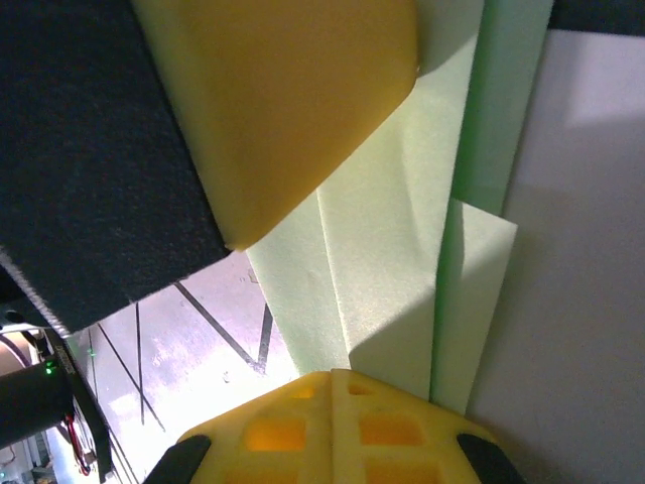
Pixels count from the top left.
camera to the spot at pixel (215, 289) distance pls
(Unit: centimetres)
Maybe 13.3 centimetres.

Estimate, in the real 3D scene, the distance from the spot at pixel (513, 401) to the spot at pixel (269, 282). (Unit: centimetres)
Around 6.2 centimetres, point to point.

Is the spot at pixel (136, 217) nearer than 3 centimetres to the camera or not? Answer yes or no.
no

